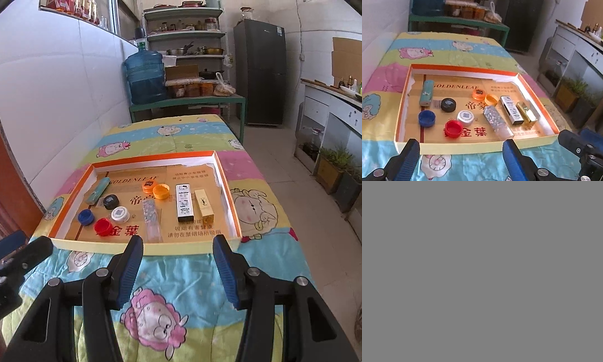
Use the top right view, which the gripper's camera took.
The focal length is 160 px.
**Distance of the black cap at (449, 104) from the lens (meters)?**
0.296 m

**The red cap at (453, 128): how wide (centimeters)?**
3.2 cm

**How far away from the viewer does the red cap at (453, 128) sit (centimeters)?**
26.7 cm

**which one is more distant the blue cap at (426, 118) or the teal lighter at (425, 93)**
the teal lighter

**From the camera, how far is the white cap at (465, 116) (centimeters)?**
28.1 cm

